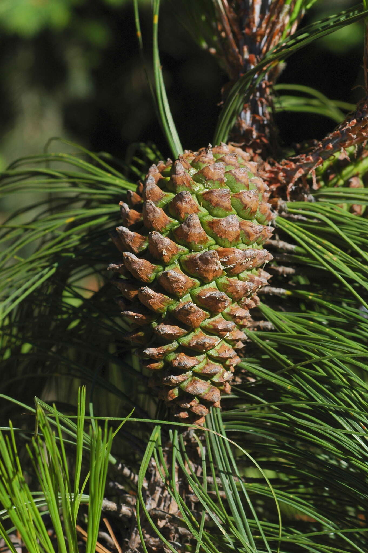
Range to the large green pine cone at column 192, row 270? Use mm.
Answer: 298 mm.
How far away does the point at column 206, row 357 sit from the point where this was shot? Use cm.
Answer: 30.7 cm.
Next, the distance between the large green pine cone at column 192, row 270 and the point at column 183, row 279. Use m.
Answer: 0.007 m.
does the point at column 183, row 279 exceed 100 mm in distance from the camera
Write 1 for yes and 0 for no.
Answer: 1
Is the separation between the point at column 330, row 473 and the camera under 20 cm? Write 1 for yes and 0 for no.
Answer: 0
